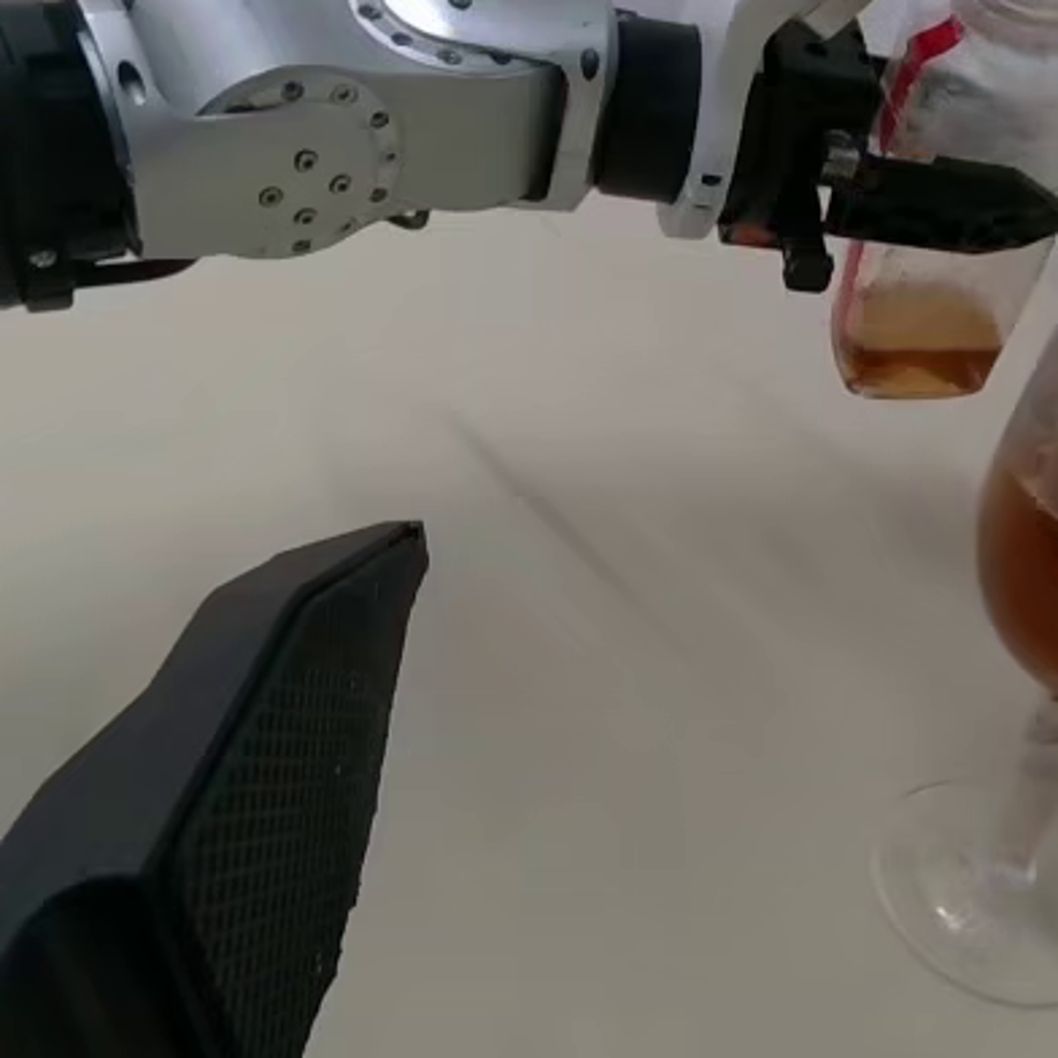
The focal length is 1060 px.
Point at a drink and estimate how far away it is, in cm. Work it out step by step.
Location: (916, 344)
Opposite edges: (838, 341), (999, 341)
Size in pixels = 999 - 838 = 161 px
True size ≈ 5.1 cm
Depth = focal length × true size / size in pixels = 1060 × 5.1 / 161 = 33.6 cm
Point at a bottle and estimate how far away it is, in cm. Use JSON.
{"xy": [1010, 82], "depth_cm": 26.2}
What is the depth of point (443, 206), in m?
0.26
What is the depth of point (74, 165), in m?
0.22
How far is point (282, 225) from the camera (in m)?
0.24
